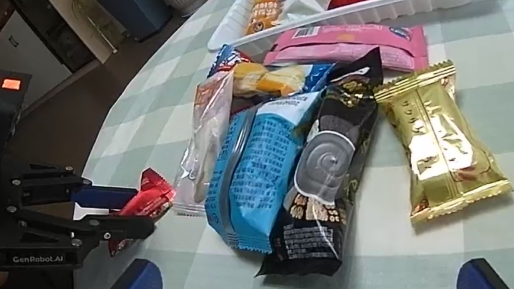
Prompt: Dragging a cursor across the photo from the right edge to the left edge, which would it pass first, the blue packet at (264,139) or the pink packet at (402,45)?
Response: the pink packet

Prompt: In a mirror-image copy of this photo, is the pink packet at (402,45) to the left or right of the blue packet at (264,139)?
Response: left

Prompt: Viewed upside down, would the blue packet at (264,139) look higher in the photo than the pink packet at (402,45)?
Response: yes

